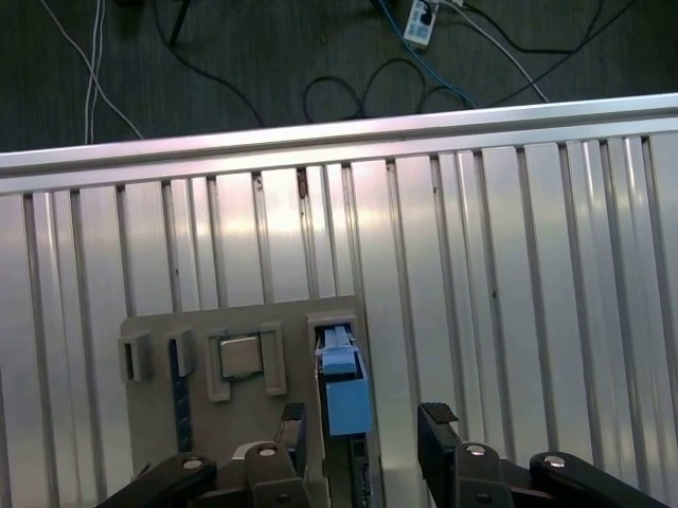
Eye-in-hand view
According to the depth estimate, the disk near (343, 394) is 21.0 centimeters from the camera.
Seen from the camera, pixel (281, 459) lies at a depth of 10.6 centimeters.
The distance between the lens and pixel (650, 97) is 38.6 centimeters.
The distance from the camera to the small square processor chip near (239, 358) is 34.9 centimeters.
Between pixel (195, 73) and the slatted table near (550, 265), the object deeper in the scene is pixel (195, 73).
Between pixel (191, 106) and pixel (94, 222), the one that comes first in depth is pixel (94, 222).
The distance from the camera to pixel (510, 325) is 37.7 centimeters.
